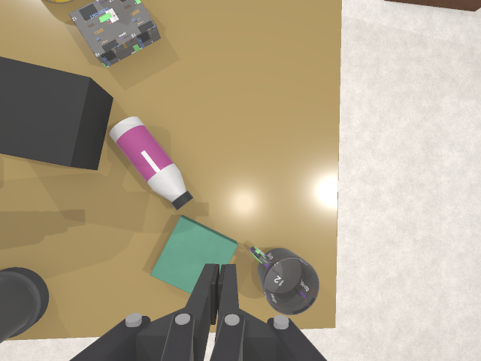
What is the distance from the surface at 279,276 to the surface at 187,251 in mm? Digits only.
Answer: 149
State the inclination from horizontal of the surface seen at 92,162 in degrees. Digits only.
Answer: 90
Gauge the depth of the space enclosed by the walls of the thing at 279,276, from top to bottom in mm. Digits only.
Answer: 58
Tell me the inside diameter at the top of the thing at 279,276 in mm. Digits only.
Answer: 74
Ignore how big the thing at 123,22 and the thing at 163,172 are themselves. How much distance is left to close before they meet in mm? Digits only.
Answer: 95
